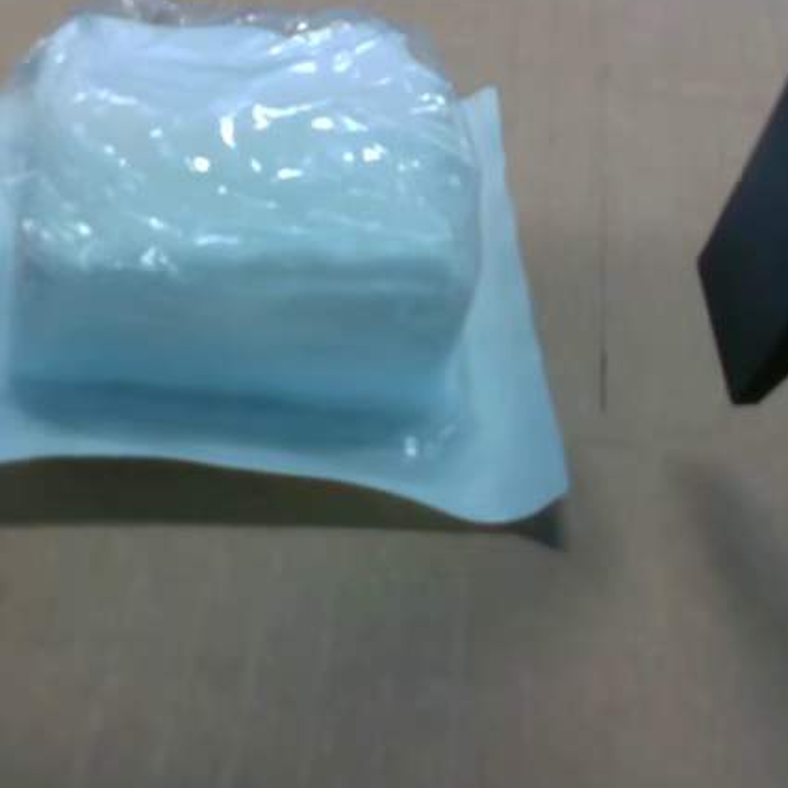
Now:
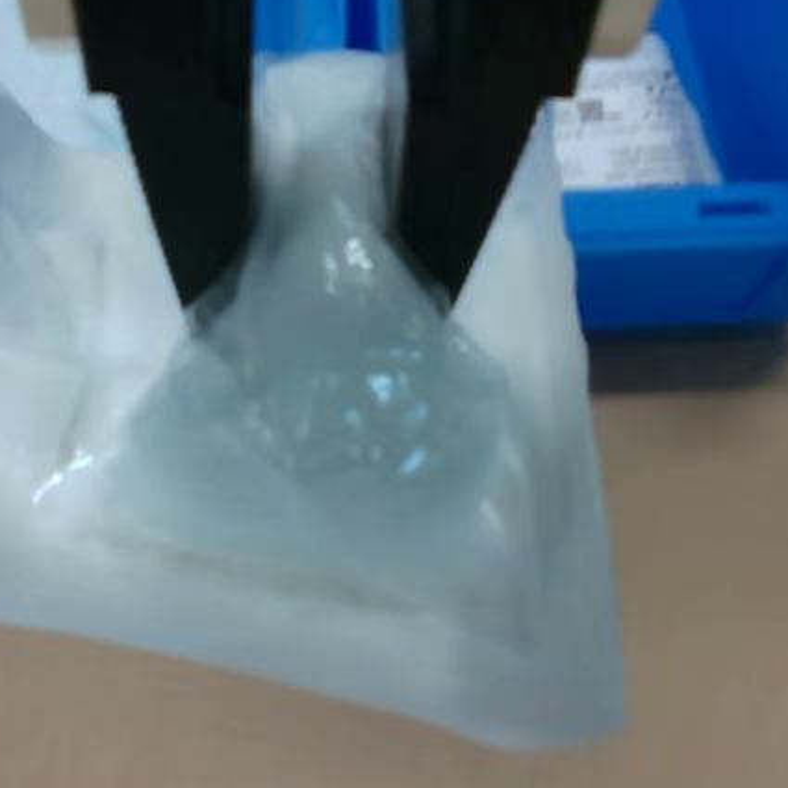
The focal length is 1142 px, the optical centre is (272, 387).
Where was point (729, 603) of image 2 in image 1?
out of view
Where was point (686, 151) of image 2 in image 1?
out of view
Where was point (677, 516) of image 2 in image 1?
out of view
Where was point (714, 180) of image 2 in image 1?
out of view
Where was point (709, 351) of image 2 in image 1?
out of view
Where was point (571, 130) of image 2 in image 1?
out of view
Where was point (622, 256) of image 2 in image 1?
out of view
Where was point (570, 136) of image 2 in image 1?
out of view
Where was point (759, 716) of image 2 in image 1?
out of view
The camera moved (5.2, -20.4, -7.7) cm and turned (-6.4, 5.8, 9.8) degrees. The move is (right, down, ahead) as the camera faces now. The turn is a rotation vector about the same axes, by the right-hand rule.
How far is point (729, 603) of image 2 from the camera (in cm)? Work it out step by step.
Match in image 1: out of view, so can't triangulate
Depth by eye ≈ 31.4 cm
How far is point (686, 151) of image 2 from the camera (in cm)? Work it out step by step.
Match in image 1: out of view, so can't triangulate
Depth by eye ≈ 37.2 cm
